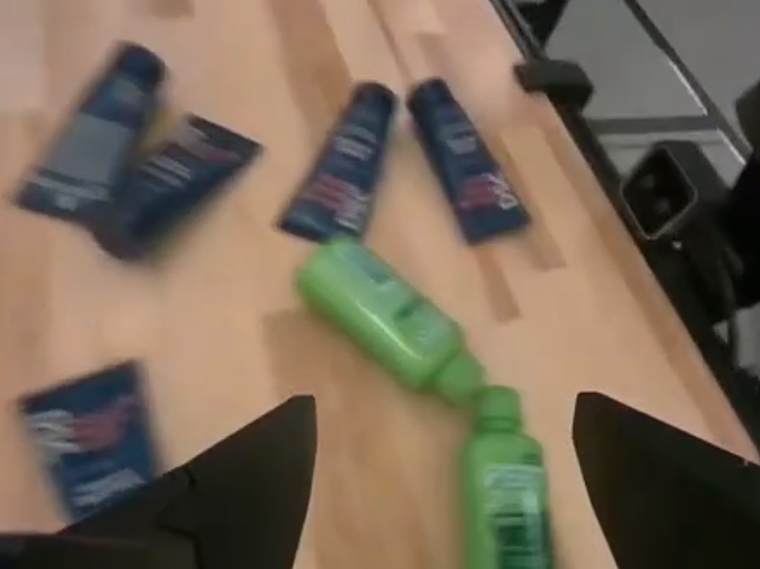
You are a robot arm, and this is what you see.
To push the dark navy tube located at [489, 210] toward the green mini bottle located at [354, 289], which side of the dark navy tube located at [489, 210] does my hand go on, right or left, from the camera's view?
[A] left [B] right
[B] right
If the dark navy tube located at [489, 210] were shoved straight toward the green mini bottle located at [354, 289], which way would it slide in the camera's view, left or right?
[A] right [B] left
[B] left
